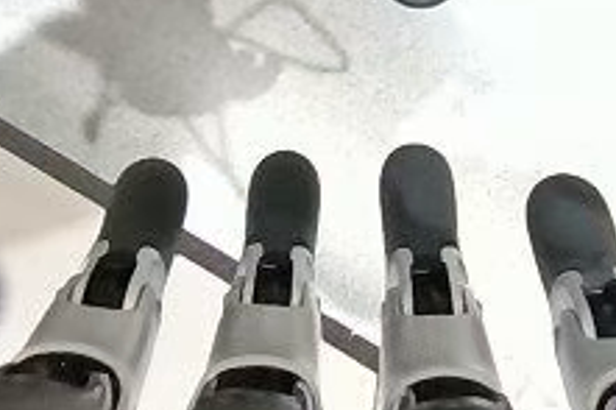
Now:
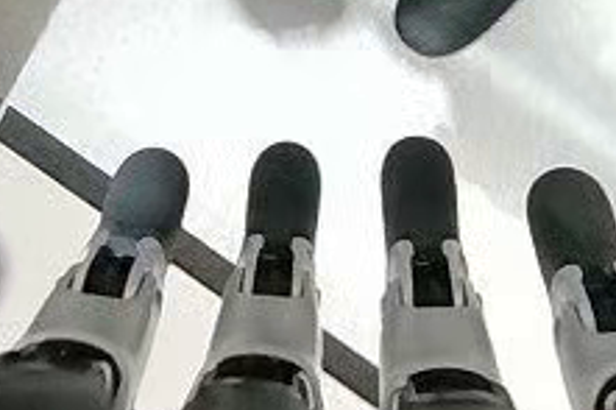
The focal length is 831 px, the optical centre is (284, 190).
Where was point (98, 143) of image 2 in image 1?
[33, 112]
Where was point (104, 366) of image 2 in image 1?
on the gripper
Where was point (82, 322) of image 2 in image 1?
on the gripper
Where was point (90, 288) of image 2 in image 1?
on the gripper
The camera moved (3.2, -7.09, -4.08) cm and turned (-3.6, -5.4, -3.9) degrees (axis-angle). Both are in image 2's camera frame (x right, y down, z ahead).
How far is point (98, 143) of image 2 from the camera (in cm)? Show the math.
In image 1: (33, 112)
Lens distortion: small
Corrected for the turn = (33, 112) rotated by (3.6, 5.4, 3.9) degrees = (122, 47)
Shift in y = 47 - 143 = -96 px
Pixels from centre = 47 - 190 = -143 px
Depth = (focal length * move down - pixels from centre * move ahead) / shift = (831 * (-7.09) - (-143) * (-4.08)) / (-96) = (-5891.79 - 583.44) / (-96) = -6475.23 / (-96) = 67.5 cm
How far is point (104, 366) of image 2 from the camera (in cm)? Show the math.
In image 1: it moves with the camera, so can't triangulate
Estimated depth ≈ 9.8 cm
